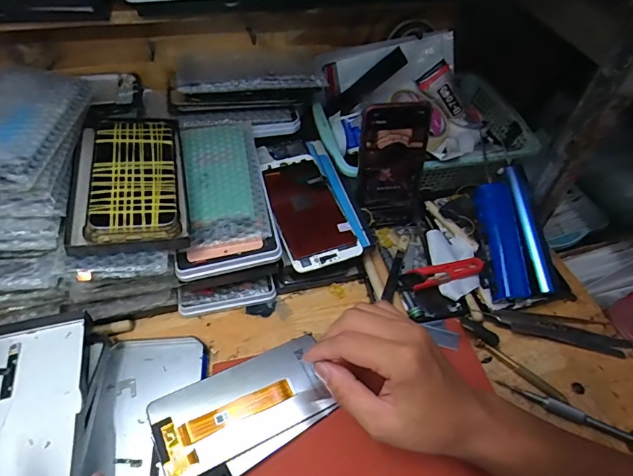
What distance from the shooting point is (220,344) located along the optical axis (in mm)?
410

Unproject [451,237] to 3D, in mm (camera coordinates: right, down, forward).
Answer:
(163, 0, 504)

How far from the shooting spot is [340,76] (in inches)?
21.36

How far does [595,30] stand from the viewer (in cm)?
37.2

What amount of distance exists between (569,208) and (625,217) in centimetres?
9.8

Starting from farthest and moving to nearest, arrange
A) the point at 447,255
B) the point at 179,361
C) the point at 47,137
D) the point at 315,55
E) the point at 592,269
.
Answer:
1. the point at 592,269
2. the point at 315,55
3. the point at 447,255
4. the point at 179,361
5. the point at 47,137

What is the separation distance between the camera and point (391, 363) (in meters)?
0.287

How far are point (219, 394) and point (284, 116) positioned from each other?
32.0cm

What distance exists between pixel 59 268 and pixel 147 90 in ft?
0.892

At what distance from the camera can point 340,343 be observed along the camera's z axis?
1.012 feet

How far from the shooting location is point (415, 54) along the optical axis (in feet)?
1.748

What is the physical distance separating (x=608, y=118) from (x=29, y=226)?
1.658 feet

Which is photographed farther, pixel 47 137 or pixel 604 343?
pixel 604 343

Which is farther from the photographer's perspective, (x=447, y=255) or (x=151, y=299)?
(x=447, y=255)

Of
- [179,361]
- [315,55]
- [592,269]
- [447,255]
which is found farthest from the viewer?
[592,269]

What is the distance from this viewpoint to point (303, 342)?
0.405m

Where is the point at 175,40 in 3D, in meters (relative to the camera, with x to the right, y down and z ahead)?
(-0.167, -0.233, 0.494)

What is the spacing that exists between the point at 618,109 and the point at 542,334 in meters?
0.220

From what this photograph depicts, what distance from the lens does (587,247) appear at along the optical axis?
1.979ft

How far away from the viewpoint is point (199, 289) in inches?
16.77

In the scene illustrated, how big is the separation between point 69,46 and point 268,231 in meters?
0.355

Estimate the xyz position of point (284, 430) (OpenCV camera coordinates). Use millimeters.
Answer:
(-27, 163, 353)

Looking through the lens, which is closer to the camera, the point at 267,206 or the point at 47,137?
the point at 47,137
